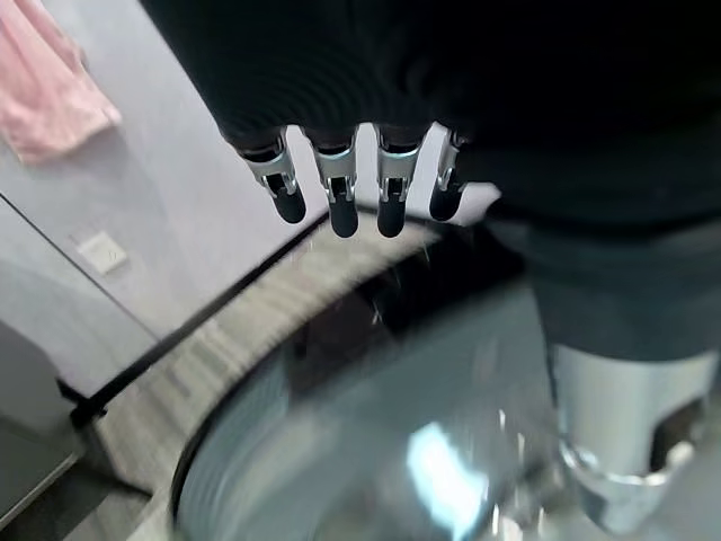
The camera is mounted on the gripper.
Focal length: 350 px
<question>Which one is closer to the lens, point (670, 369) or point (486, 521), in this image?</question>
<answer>Point (670, 369) is closest.</answer>
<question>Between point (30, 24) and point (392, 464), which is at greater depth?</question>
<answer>I'd go with point (30, 24).</answer>
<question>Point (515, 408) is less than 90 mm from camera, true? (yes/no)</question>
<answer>No.</answer>
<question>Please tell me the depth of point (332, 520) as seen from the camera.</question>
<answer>Roughly 173 mm from the viewpoint.</answer>
